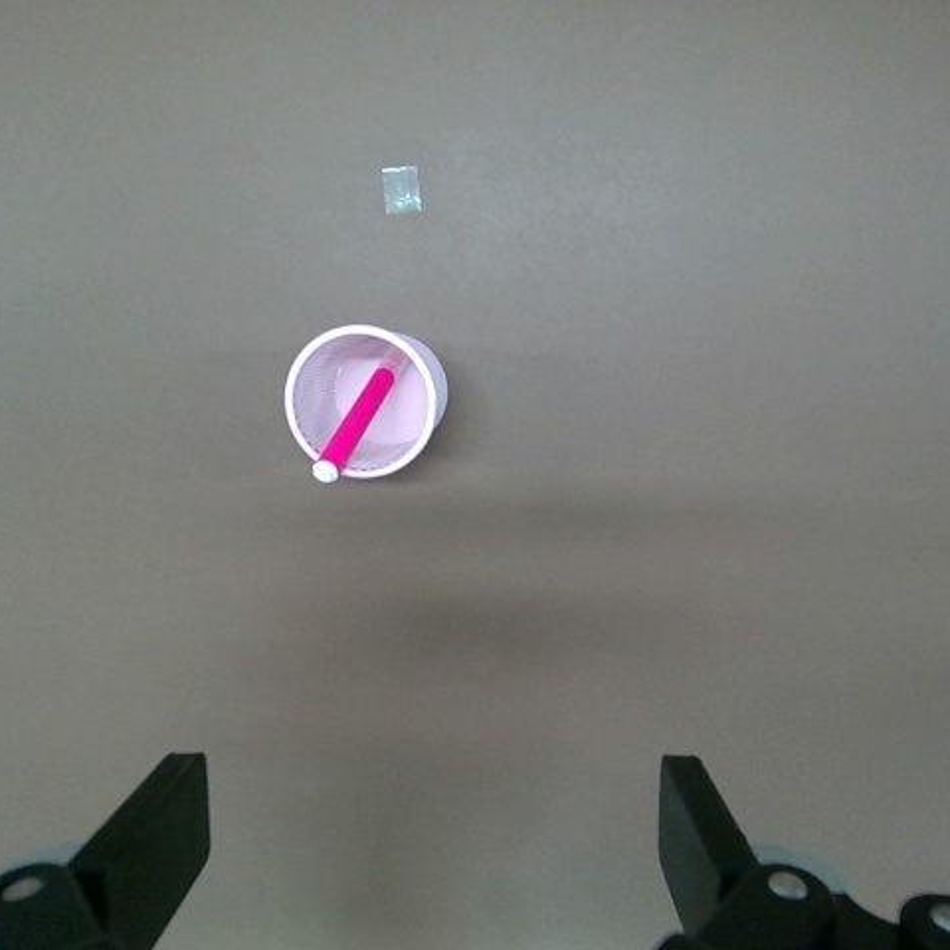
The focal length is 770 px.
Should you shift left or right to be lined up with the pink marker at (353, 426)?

Left.

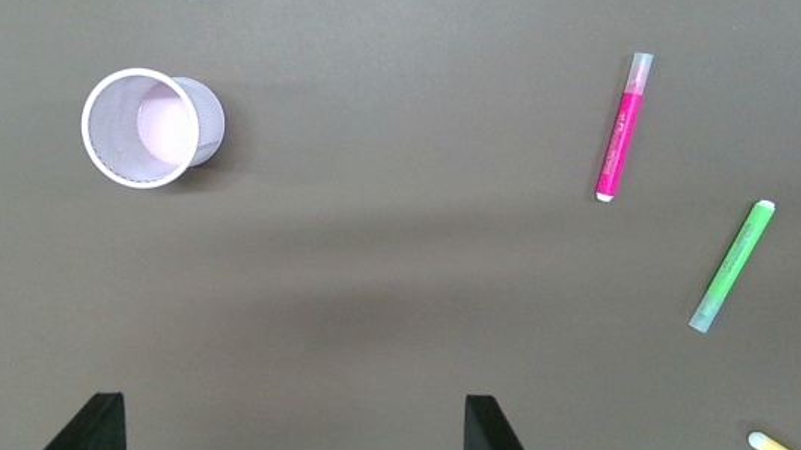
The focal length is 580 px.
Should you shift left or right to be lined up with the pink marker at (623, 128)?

Right.

